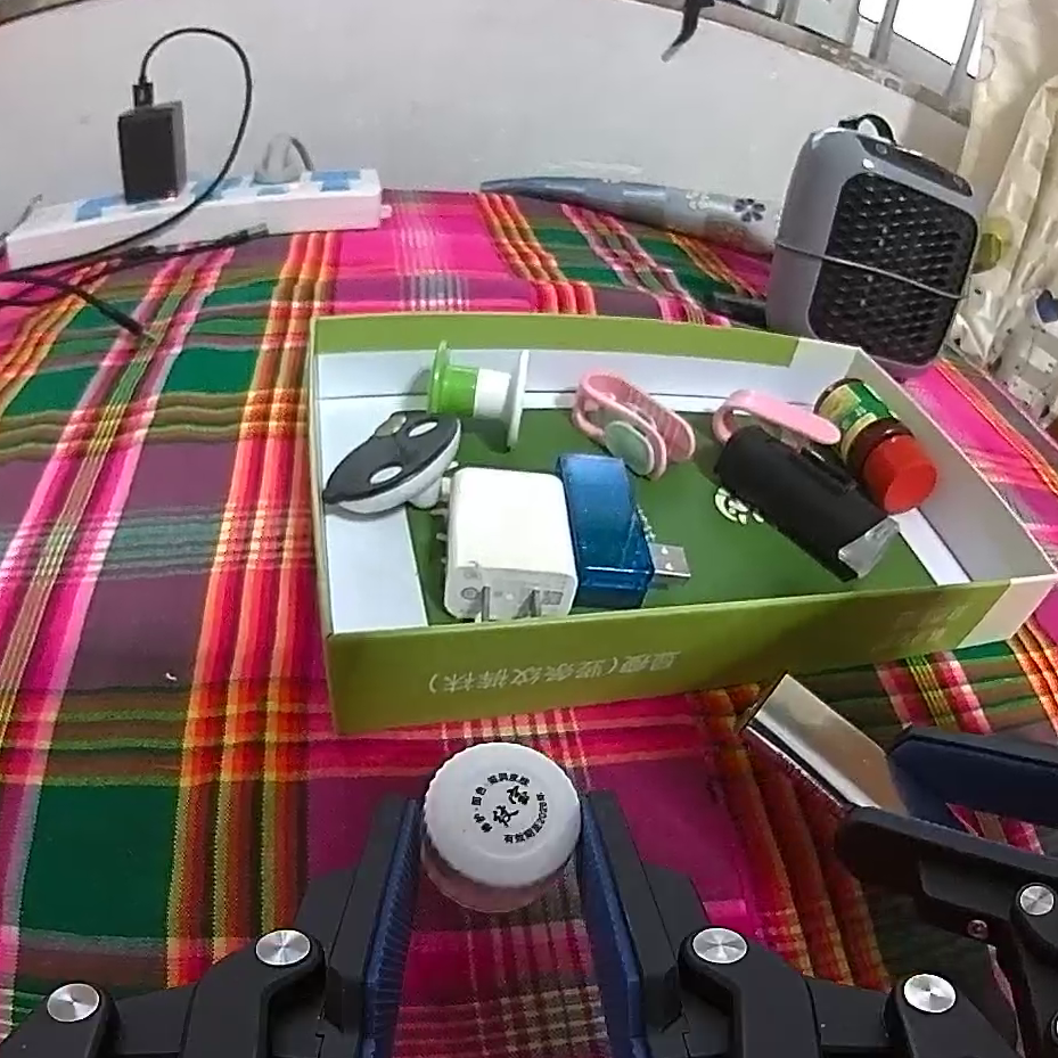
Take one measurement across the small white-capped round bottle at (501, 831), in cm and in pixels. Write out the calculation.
Actual span ≈ 2.9 cm
Opposite edges: (500, 911), (503, 743)
Span in pixels = √((503 − 500)² + (911 − 743)²) = 168 px
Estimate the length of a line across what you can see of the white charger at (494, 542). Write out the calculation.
Actual span ≈ 3.2 cm
Opposite edges: (446, 541), (573, 546)
Span in pixels = √((573 − 446)² + (546 − 541)²) = 127 px
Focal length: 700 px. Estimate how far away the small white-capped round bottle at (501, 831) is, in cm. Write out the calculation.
Depth = focal length × actual span ÷ span in pixels = 700 × 2.9 ÷ 168 = 12.1 cm
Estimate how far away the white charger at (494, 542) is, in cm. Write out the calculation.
Depth = focal length × actual span ÷ span in pixels = 700 × 3.2 ÷ 127 = 17.6 cm
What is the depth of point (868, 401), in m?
0.24
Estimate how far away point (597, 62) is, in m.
0.48
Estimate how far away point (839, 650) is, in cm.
17.9
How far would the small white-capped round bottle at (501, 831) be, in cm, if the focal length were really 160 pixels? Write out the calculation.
Depth = focal length × actual span ÷ span in pixels = 160 × 2.9 ÷ 168 = 2.8 cm
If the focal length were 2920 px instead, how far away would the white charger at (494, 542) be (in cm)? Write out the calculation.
Depth = focal length × actual span ÷ span in pixels = 2920 × 3.2 ÷ 127 = 73.6 cm
